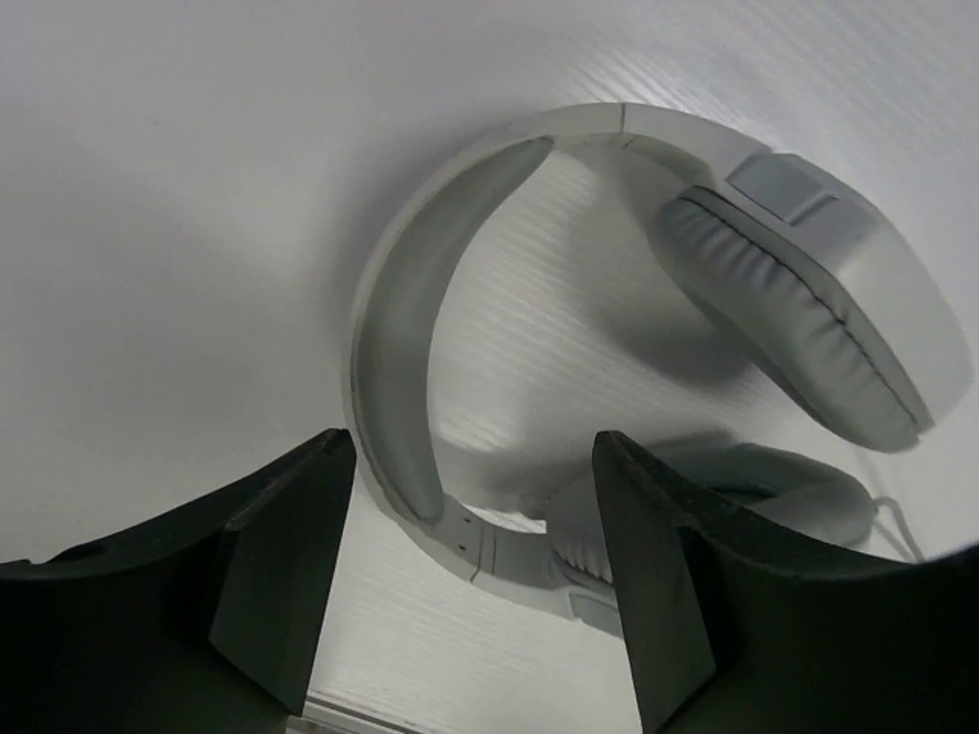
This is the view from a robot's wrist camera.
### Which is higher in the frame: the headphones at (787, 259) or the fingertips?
the headphones at (787, 259)

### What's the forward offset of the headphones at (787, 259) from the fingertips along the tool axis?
5 centimetres

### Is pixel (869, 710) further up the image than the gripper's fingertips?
no

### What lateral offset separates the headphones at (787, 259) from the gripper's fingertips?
9 centimetres to the right

